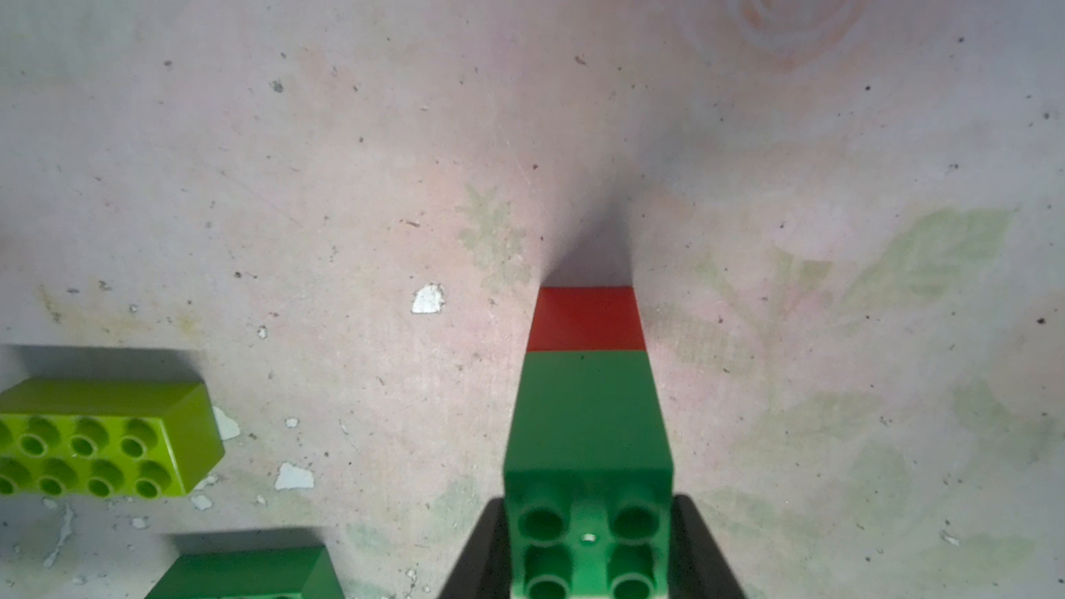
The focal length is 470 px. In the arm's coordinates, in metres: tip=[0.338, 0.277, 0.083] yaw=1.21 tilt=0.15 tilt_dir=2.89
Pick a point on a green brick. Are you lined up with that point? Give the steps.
Green brick: at (587, 430)
Spot straight below the gripper: (582, 513)
Gap right in the image ≈ 0.001 m
Gap up in the image ≈ 0.017 m
Image right, in the arm's axes = (cos(yaw), sin(yaw)) = (cos(1.21), sin(1.21)) = (0.353, 0.936)
Image up, in the arm's axes = (-sin(yaw), cos(yaw)) = (-0.936, 0.353)
Move = gap right × image right + gap up × image up = 0.001 × (0.353, 0.936) + 0.017 × (-0.936, 0.353) = (-0.016, 0.007) m
Target = tip + move = (0.338, 0.277) + (-0.016, 0.007) = (0.322, 0.284) m
Distance to move = √((-0.016)² + 0.007²) = 0.017 m
Lined up (within 0.02 m)? 0.017 < 0.02, so yes
